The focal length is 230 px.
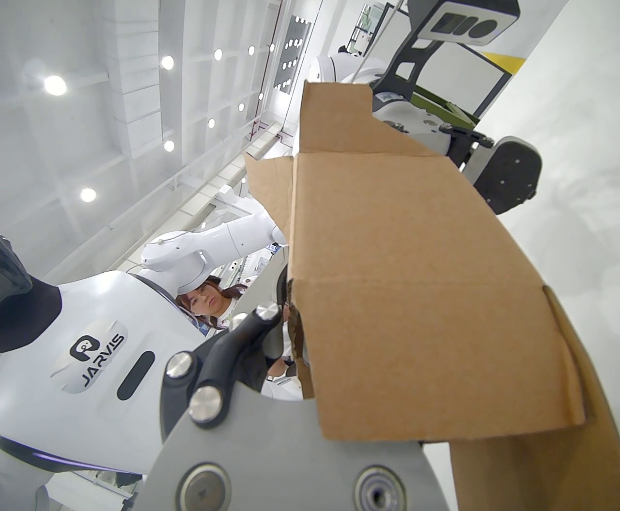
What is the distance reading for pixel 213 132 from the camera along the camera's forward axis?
18.222 ft

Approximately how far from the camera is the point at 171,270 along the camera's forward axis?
0.482 metres

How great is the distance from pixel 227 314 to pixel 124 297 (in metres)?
0.709

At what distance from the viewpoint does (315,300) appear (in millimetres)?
64

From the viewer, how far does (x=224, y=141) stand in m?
5.953

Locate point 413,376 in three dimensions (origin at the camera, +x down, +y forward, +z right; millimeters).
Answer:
(34, 55, 26)

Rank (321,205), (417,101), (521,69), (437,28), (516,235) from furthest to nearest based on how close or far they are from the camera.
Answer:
(417,101)
(521,69)
(516,235)
(437,28)
(321,205)

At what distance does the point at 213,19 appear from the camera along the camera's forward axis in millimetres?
4022

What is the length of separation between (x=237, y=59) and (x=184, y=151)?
2.386 m

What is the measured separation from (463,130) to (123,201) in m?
5.539

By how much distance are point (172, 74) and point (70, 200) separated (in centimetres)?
280.2

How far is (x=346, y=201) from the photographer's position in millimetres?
96

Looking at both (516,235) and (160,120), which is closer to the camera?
(516,235)

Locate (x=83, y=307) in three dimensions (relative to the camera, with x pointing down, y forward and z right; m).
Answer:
(0.105, 0.330, -0.341)

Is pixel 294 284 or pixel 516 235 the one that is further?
pixel 516 235

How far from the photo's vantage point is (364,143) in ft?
0.396

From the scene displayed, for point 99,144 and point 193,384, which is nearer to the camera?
point 193,384

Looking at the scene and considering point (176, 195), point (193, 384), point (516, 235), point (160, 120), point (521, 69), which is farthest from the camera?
point (176, 195)

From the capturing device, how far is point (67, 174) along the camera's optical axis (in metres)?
3.359

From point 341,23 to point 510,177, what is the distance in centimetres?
638.8

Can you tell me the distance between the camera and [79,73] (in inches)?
117.75

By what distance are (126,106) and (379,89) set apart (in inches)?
199.99

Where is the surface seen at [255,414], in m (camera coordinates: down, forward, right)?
(0.043, 0.054, -0.012)
